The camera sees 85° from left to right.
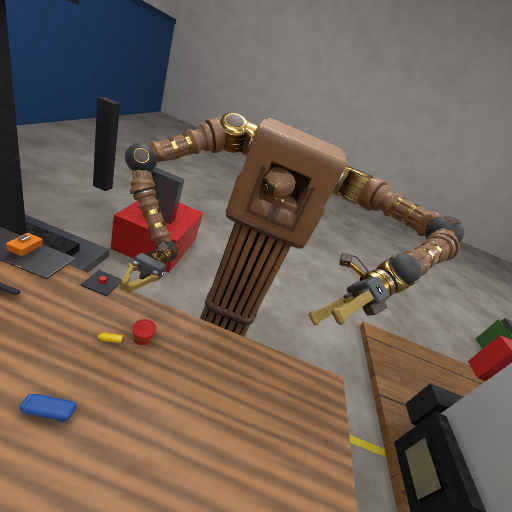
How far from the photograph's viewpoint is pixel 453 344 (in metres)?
3.20

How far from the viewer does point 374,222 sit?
236.89 inches

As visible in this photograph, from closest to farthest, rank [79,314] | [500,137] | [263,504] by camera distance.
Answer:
1. [263,504]
2. [79,314]
3. [500,137]

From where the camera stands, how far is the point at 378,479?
1680mm

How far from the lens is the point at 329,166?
886mm

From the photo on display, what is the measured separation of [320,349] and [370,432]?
2.182ft

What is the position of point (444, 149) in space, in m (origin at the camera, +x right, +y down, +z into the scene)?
(4.393, -2.482, 6.527)

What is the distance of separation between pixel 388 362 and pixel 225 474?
2160 mm

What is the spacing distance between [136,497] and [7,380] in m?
0.42

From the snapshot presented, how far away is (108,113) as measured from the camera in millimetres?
1758

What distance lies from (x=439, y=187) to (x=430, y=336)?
17.277ft

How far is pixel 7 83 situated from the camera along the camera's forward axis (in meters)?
1.31

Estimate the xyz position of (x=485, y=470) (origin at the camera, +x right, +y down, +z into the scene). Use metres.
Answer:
(1.080, 1.010, 1.319)

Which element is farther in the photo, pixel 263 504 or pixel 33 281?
pixel 33 281

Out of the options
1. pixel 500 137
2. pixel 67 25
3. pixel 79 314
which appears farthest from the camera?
pixel 500 137

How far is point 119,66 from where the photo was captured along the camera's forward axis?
511.9cm

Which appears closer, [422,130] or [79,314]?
[79,314]

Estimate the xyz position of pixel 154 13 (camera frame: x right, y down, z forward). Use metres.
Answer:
(-1.978, -4.725, 5.457)

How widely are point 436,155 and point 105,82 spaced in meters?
7.15

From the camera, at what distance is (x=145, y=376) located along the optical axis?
0.82 meters

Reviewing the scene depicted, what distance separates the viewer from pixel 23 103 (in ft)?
12.08

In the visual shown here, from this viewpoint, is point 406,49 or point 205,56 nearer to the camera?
point 406,49

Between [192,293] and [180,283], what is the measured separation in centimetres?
14.7
